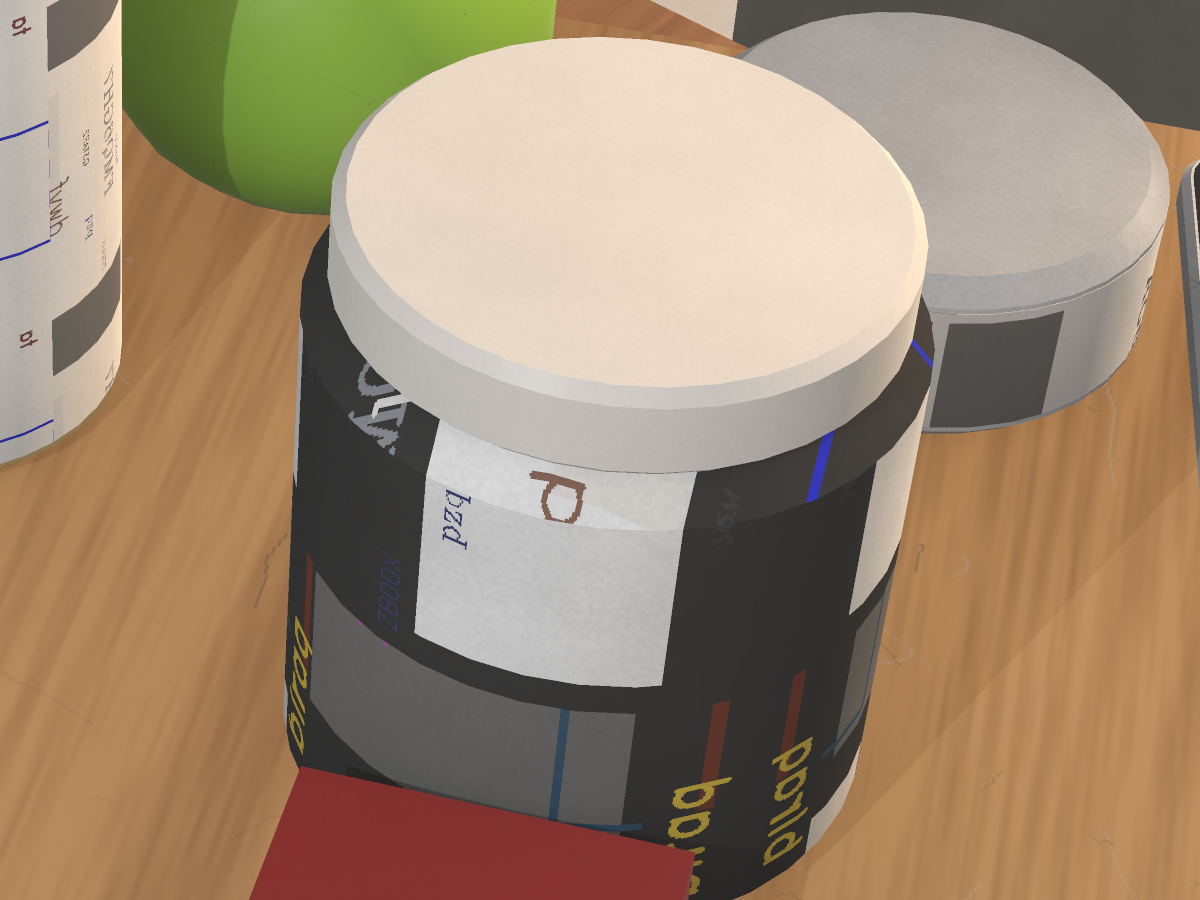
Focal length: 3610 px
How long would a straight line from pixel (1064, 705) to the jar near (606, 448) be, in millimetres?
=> 137 millimeters.
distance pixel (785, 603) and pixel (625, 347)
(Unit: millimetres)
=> 46 millimeters.
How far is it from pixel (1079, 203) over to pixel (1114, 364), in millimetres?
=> 31 millimeters.
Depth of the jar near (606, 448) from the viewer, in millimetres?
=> 469 millimeters.
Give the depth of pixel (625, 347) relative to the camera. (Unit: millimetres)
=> 470 millimeters.
